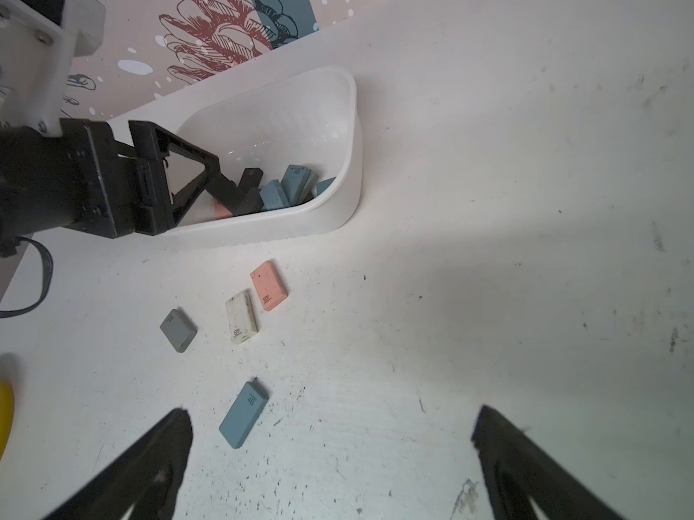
In camera coordinates, the point at [630, 146] has a depth of 23.6 cm.
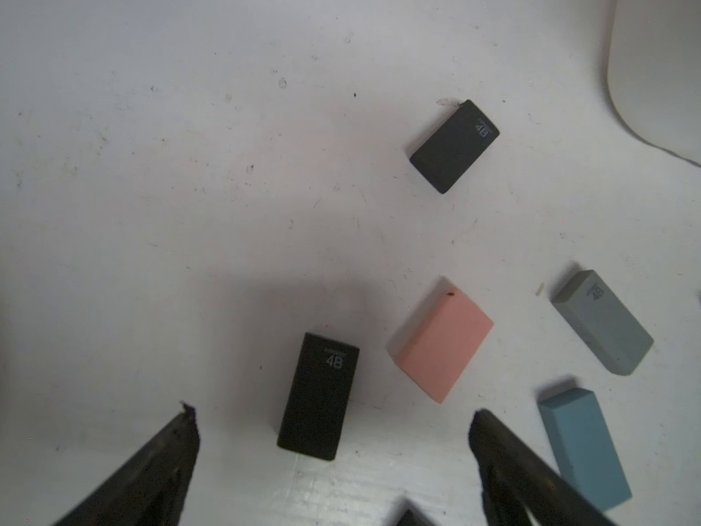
In camera coordinates, the point at [207, 407] has a depth of 12.5 cm.
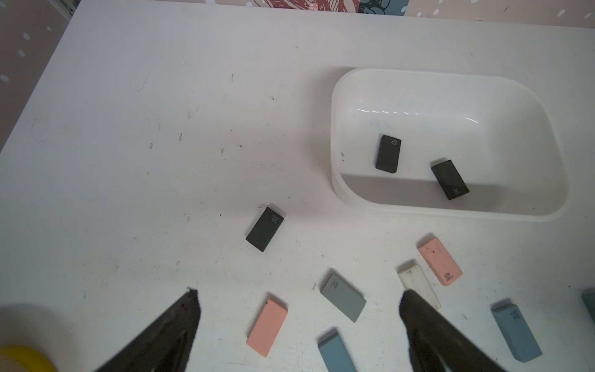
In camera coordinates, the point at [63, 119] has a depth of 30.0 cm.
